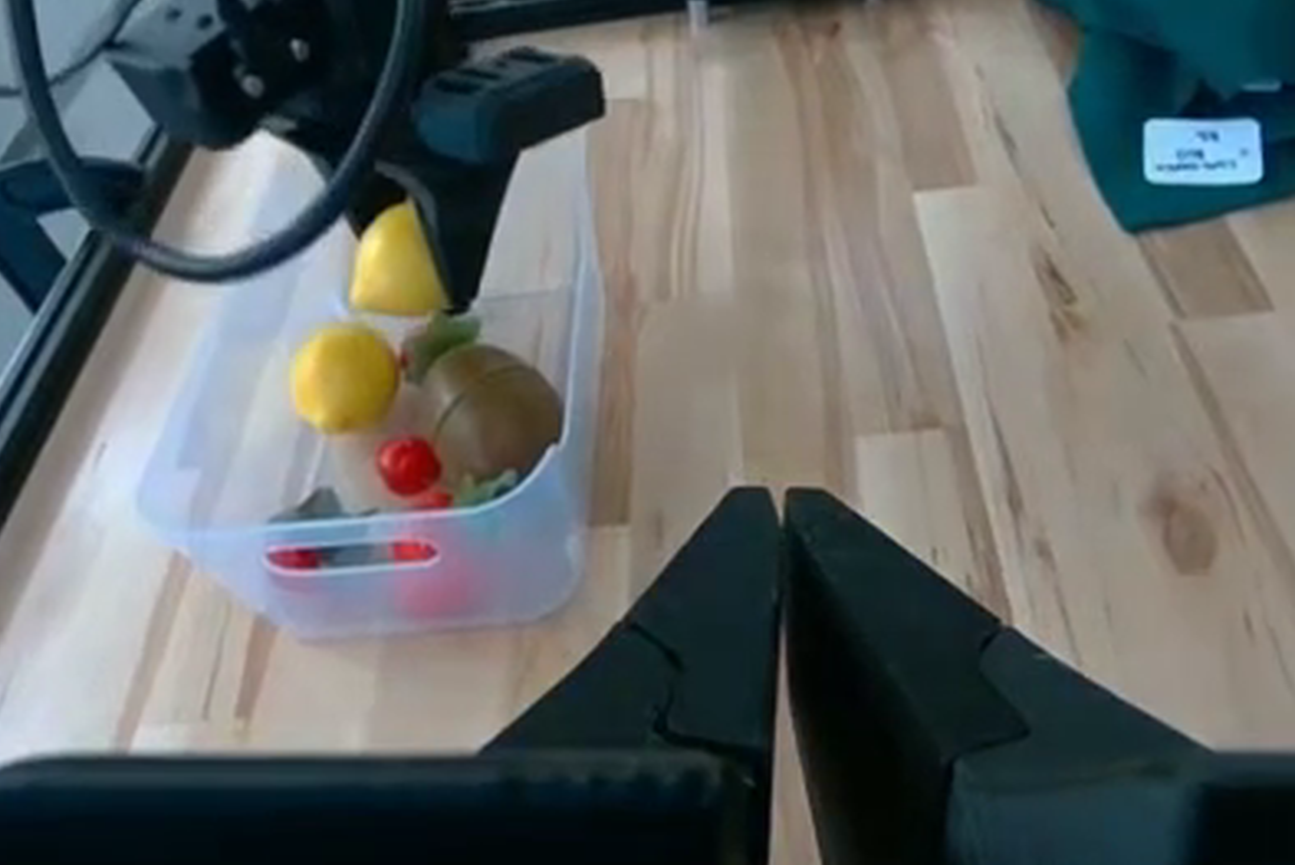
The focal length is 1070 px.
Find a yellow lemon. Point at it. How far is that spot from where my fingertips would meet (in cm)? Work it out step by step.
Where the fingertips would meet: at (797, 545), depth ≈ 11.0 cm
Yellow lemon: at (343, 370), depth ≈ 42.3 cm
Ahead = object depth - fingertip depth = 42.3 - 11.0 = 31.3 cm
Right of the fingertips ≈ -15.1 cm
Down from the fingertips ≈ -1.5 cm
Total distance = √(ahead² + right² + down²) = √(31.3² + (-15.1)² + (-1.5)²) = 34.8 cm
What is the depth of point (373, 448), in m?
0.45
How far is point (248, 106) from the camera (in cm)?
33.6
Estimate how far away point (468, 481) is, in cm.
40.1
